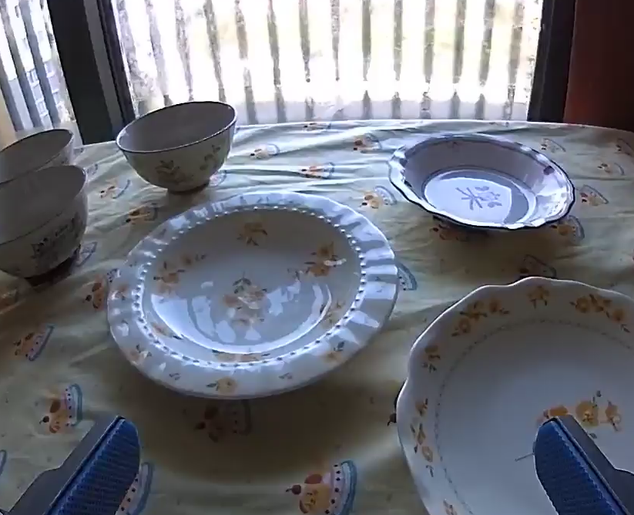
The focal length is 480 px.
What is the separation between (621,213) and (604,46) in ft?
0.906

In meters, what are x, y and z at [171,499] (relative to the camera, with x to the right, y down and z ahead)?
(-0.083, 0.133, 0.232)

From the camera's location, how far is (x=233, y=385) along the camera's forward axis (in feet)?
0.836

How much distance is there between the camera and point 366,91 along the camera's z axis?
773 millimetres

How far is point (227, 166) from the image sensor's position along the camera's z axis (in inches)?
20.49

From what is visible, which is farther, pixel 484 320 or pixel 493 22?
pixel 493 22

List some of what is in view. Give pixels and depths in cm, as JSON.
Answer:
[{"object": "ruffled white plate", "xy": [251, 292], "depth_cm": 35.1}, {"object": "scalloped floral plate", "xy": [498, 398], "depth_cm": 26.5}, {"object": "blue-rimmed dish", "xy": [482, 190], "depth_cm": 44.2}]

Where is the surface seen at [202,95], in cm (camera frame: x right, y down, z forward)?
(-20.2, -28.5, 78.8)

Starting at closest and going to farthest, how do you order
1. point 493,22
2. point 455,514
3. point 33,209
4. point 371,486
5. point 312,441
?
point 455,514, point 371,486, point 312,441, point 33,209, point 493,22

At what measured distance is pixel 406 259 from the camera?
38.0 centimetres

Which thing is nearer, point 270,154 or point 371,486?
point 371,486

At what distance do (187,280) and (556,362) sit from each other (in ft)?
0.902

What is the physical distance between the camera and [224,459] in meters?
0.253

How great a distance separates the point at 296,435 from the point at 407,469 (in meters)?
0.067

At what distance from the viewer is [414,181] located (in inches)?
17.42

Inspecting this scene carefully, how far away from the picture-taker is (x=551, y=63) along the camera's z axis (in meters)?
0.662

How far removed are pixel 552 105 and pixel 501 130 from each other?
23.4 cm

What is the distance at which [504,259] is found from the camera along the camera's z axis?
37.1cm
